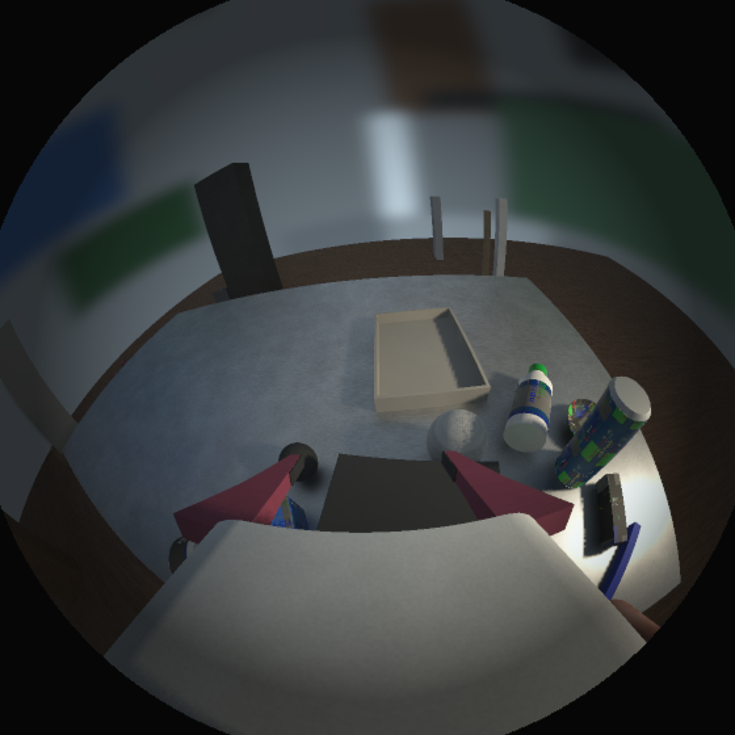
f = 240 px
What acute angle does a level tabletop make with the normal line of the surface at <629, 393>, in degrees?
approximately 90 degrees
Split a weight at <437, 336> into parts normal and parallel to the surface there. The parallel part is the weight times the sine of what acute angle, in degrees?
approximately 0 degrees
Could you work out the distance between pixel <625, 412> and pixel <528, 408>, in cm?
approximately 11.9 cm
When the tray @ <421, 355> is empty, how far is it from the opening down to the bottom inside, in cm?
approximately 2.2 cm
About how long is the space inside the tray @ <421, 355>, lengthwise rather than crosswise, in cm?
approximately 22.0 cm
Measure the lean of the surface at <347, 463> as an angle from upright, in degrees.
approximately 90 degrees
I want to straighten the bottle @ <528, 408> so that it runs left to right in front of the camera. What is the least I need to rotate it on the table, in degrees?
approximately 54 degrees
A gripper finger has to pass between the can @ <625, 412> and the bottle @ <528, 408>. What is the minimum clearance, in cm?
approximately 2.7 cm
